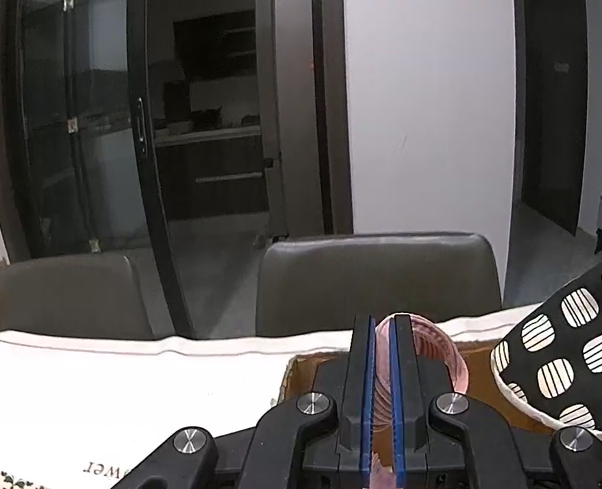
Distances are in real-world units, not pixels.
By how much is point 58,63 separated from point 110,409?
4.800 feet

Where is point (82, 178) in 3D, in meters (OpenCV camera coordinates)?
(-0.917, -0.250, 1.459)

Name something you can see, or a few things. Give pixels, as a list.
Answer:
- looped band [438, 349]

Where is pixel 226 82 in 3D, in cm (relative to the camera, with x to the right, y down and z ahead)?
(-68.4, -136.3, 319.5)

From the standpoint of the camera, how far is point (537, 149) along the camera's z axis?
2845 mm

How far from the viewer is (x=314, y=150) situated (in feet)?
4.53

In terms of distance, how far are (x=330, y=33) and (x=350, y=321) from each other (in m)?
0.94

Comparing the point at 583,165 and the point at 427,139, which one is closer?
the point at 427,139

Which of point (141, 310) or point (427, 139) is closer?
point (141, 310)

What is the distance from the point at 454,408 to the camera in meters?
0.08

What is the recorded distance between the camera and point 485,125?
1.20 meters

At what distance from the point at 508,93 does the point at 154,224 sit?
1.38 m

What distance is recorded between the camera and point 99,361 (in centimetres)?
53.4

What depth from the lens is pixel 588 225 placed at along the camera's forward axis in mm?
2198

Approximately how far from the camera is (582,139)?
2156mm

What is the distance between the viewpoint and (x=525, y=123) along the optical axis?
2.98 m

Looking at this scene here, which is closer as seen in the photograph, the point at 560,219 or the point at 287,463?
the point at 287,463

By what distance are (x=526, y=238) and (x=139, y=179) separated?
2429 mm
